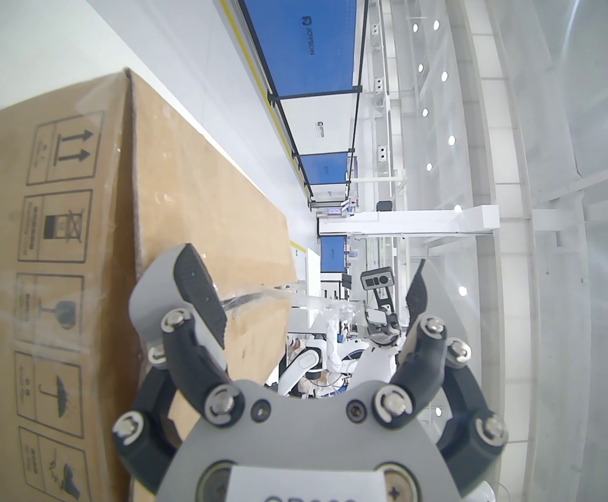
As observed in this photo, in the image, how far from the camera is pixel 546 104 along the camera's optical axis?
3362 mm

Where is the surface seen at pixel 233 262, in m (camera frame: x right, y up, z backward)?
(-0.061, -0.009, -0.179)

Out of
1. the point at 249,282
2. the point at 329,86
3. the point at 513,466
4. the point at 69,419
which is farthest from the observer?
the point at 513,466

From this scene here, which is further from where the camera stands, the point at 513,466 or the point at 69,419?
the point at 513,466

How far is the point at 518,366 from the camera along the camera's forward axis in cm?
392.5

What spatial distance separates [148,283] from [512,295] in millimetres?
5512

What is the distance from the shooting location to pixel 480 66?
4.119 metres

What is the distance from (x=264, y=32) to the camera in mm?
1960

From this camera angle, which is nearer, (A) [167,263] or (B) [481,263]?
(A) [167,263]

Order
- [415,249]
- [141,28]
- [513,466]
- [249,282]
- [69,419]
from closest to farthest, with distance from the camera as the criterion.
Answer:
[69,419]
[249,282]
[141,28]
[513,466]
[415,249]

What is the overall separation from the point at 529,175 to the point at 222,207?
222.22 inches

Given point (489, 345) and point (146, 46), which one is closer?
point (146, 46)

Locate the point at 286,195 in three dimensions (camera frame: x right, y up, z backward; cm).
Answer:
(-38.0, 89.6, -368.8)

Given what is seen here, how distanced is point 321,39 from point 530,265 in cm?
495.0

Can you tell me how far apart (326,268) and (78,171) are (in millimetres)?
6789

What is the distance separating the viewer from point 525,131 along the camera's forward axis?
12.604 ft

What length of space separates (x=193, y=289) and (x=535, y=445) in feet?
21.562

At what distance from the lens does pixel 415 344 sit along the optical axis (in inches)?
3.07

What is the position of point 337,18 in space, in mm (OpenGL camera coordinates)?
(230, 1982, -1824)

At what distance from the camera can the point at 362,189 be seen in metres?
6.214

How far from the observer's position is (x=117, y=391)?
3.49 inches

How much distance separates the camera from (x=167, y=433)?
69mm

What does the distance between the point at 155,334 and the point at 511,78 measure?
6.368m
